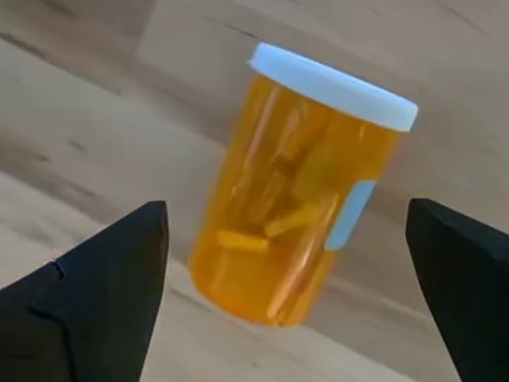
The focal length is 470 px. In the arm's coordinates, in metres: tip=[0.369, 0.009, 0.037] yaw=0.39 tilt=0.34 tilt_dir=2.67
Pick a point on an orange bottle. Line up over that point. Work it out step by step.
Orange bottle: at (304, 201)
Spot straight below the gripper: (300, 205)
Error right in the image ≈ 0.000 m
Error up in the image ≈ 0.001 m
Image right, in the arm's axes = (cos(yaw), sin(yaw)) = (cos(0.39), sin(0.39)) = (0.925, 0.380)
Image up, in the arm's axes = (-sin(yaw), cos(yaw)) = (-0.380, 0.925)
Move = error right * image right + error up * image up = 0.000 * (0.925, 0.380) + 0.001 * (-0.380, 0.925) = (0.000, 0.001) m
Target = tip + move = (0.369, 0.009) + (0.000, 0.001) = (0.369, 0.010) m
Distance to move = sqrt(0.000^2 + 0.001^2) = 0.001 m
Lined up already (within 0.02 m)? 0.001 < 0.02, so yes
